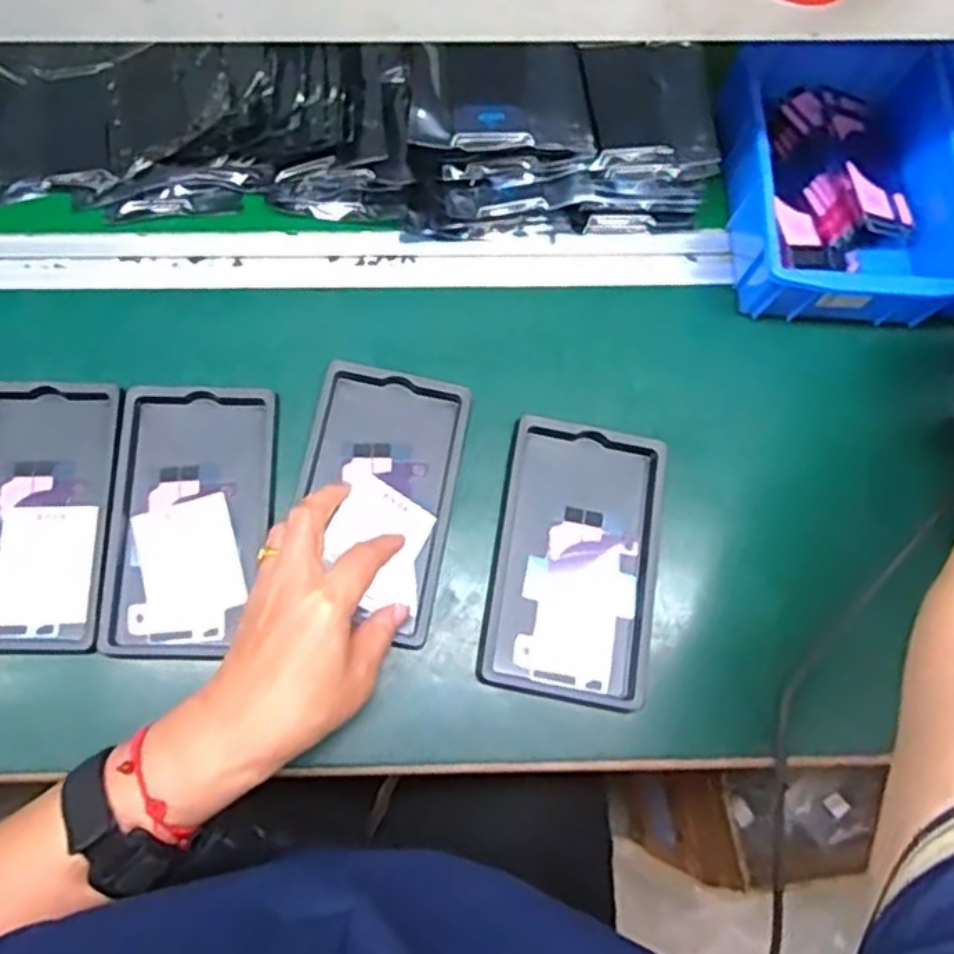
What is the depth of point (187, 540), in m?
0.488
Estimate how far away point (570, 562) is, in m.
0.488
